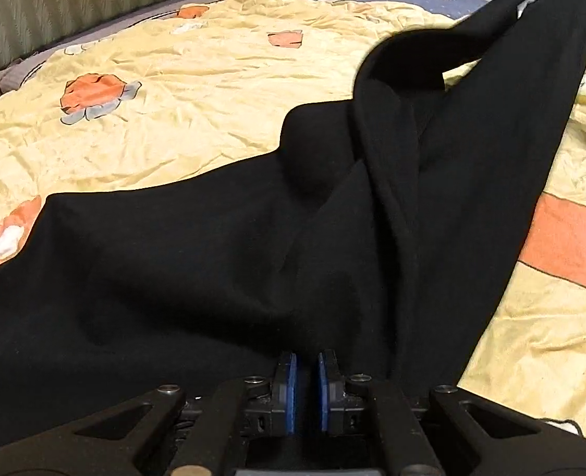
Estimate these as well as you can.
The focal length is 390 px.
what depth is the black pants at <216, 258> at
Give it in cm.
18.0
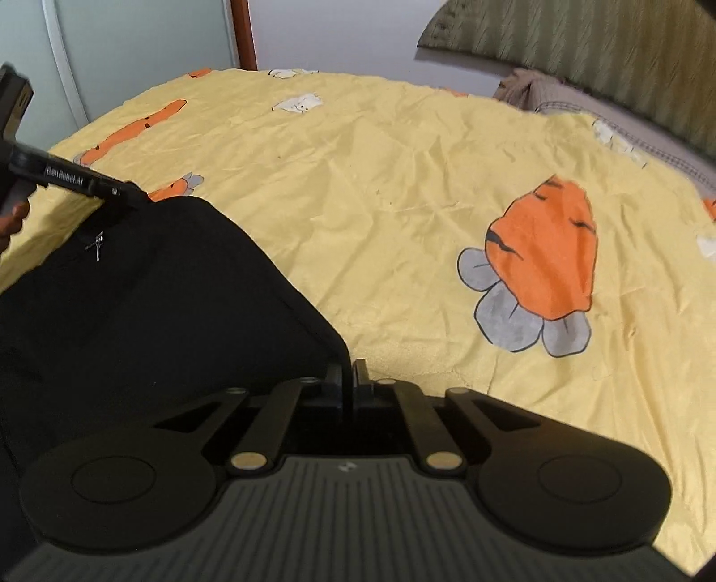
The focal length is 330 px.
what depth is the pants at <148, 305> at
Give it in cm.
17.3
